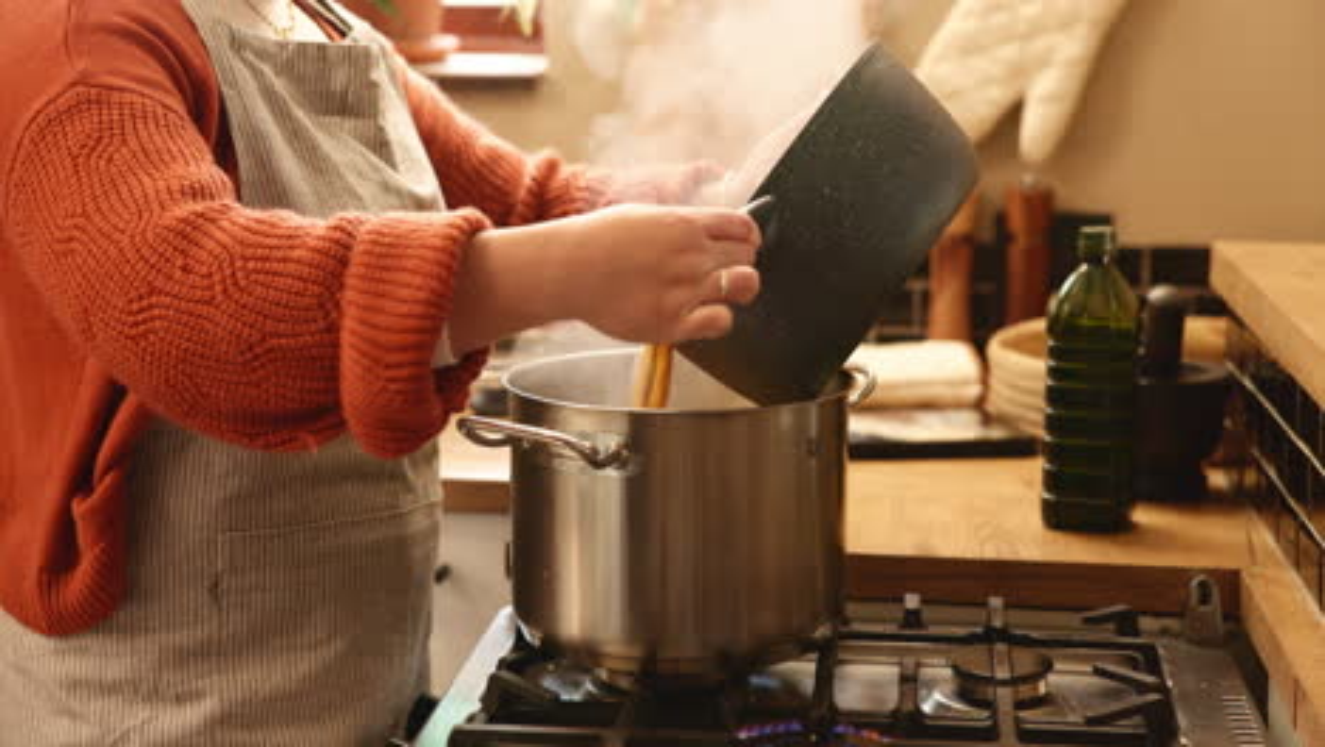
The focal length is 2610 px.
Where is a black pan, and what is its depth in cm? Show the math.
Location: (842, 230)
Opposite edges: (751, 397), (921, 86)
Apparent size = √((921 - 751)² + (397 - 86)²) = 354 px
True size ≈ 23.7 cm
Distance = focal length · true size / apparent size = 2610 · 23.7 / 354 = 174.7 cm
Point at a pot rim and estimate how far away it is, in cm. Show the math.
Location: (655, 411)
Opposite edges: (502, 383), (847, 397)
Apparent size = √((847 - 502)² + (397 - 383)²) = 345 px
True size ≈ 24.7 cm
Distance = focal length · true size / apparent size = 2610 · 24.7 / 345 = 186.9 cm
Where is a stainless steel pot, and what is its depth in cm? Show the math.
Location: (672, 516)
Opposite edges: (460, 428), (842, 564)
Apparent size = √((842 - 460)² + (564 - 428)²) = 405 px
True size ≈ 28.3 cm
Distance = focal length · true size / apparent size = 2610 · 28.3 / 405 = 182.4 cm
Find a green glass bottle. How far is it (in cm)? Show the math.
Location: (1091, 394)
Opposite edges: (1085, 530), (1097, 227)
Apparent size = √((1097 - 1085)² + (530 - 227)²) = 303 px
True size ≈ 25.5 cm
Distance = focal length · true size / apparent size = 2610 · 25.5 / 303 = 219.7 cm
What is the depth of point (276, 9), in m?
1.985
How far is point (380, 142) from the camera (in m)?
2.010
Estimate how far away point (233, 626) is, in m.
1.885
